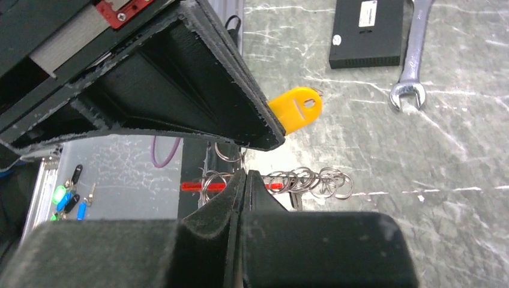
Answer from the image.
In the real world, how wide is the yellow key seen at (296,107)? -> Looks like 2.4cm.
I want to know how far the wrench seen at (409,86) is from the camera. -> The wrench seen at (409,86) sits about 36.0cm away.
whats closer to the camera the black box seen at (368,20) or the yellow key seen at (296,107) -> The yellow key is nearer.
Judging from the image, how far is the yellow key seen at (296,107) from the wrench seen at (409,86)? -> Around 30.1cm, point to point.
